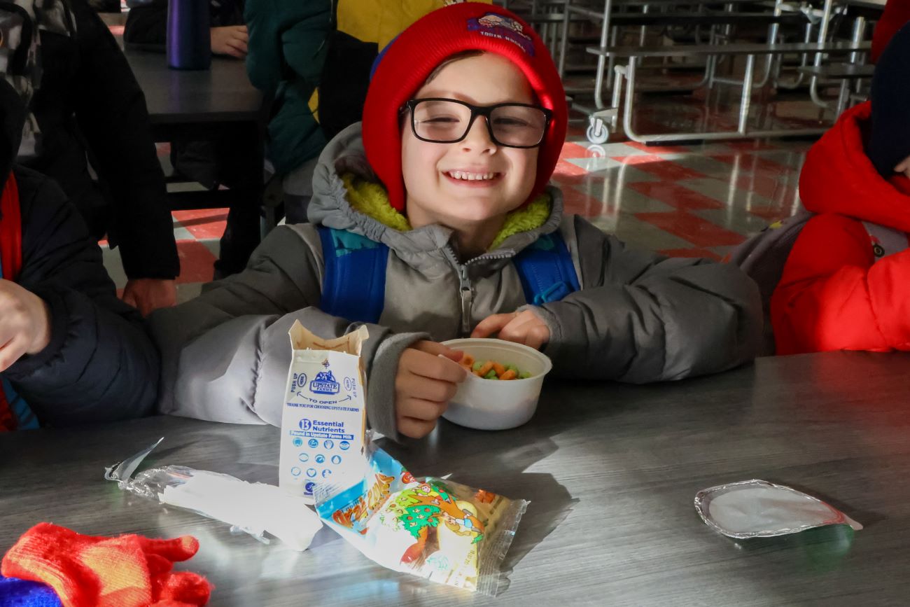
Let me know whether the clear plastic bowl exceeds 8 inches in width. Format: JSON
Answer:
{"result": false}
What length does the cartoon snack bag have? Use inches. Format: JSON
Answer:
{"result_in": 5.1}
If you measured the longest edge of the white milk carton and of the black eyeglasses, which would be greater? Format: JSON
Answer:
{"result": "black eyeglasses"}
